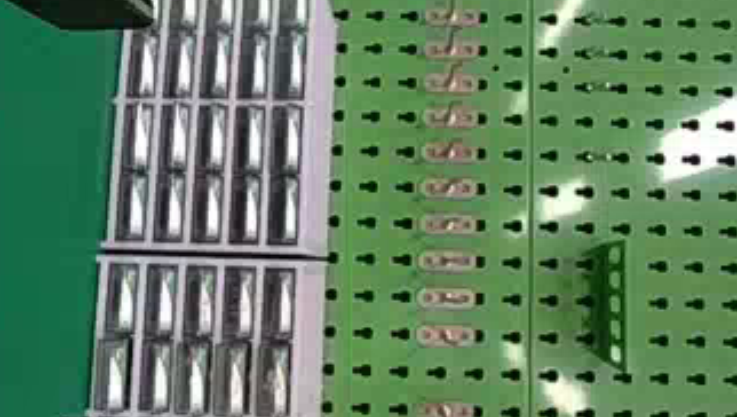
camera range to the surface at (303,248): 53 cm
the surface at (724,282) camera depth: 63 cm
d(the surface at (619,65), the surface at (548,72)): 10 cm
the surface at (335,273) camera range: 68 cm
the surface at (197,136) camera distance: 56 cm
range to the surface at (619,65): 68 cm
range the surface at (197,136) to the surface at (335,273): 25 cm
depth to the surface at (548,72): 69 cm
